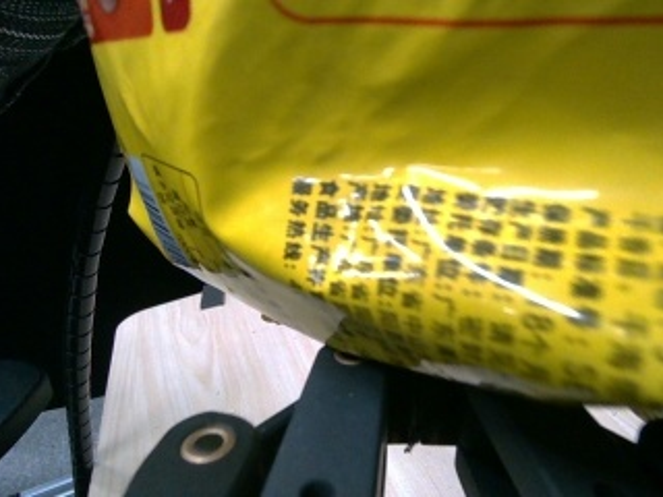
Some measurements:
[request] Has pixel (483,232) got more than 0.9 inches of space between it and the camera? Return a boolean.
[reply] true
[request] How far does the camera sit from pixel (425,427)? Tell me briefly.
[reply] The estimated depth of pixel (425,427) from the camera is 3.2 inches.
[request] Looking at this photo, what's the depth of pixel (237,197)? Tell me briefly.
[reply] Relative to the camera, pixel (237,197) sits at a depth of 2.6 inches.
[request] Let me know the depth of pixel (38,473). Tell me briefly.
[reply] From where the picture was taken, pixel (38,473) is about 44.2 inches away.
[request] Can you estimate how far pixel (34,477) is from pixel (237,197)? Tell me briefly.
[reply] Going straight from pixel (237,197) to pixel (34,477) covers 54.0 inches.
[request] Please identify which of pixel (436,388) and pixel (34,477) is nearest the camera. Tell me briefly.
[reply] Measured from the camera, the closer of pixel (436,388) and pixel (34,477) is pixel (436,388).
